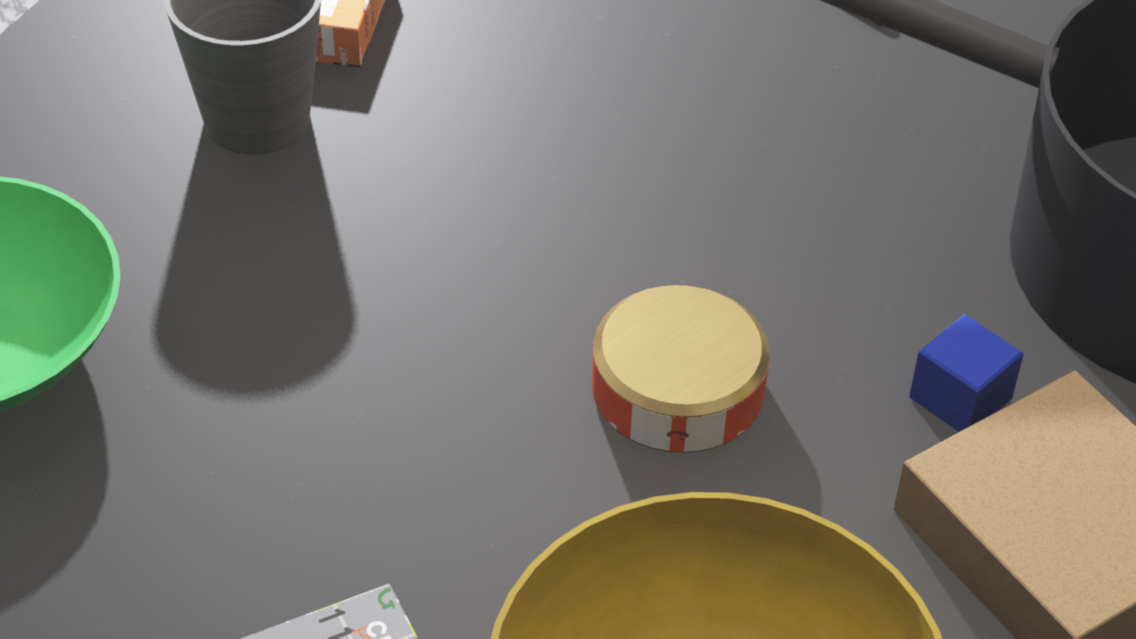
Relative to the camera, the can at pixel (679, 368) sits at a depth of 104.5 cm.
Of pixel (933, 530) and pixel (912, 186), the one farther from the camera is pixel (912, 186).
The 3D distance between the can at pixel (679, 368) and the cup at pixel (249, 75) comes to 28.1 cm.
Relative to the camera, the cube at pixel (966, 374) sits at a depth of 104.5 cm.
From where the picture was taken, the cup at pixel (249, 75) is about 113.9 cm away.
Pixel (1000, 465) lies at roughly 100.6 cm from the camera.
Comparing pixel (521, 633) with pixel (806, 393), the object at greater depth is pixel (806, 393).
